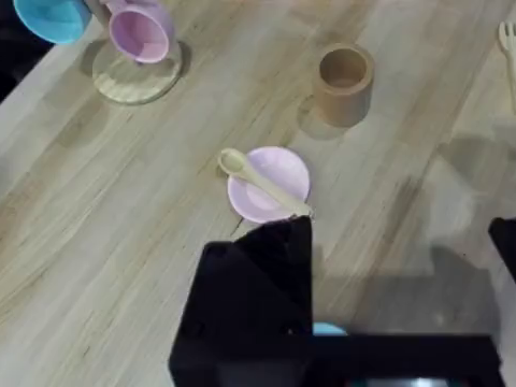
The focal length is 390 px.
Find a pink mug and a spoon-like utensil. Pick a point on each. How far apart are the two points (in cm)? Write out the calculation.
Pink mug: pixel (140, 30), depth ≈ 38.1 cm
Spoon-like utensil: pixel (262, 184), depth ≈ 37.1 cm
Offset in the image plane ≈ 19.2 cm
Depth offset = 38.1 - 37.1 = 1.0 cm
Total distance = sqrt(offset in the image plane^2 + depth offset^2) = sqrt(19.2^2 + 1.0^2) = 19.2 cm
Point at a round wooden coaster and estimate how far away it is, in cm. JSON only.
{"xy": [133, 79], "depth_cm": 42.8}
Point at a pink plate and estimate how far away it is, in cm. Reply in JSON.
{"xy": [282, 170], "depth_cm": 38.5}
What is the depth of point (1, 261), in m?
0.376
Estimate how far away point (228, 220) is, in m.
0.377
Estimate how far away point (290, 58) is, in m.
0.437
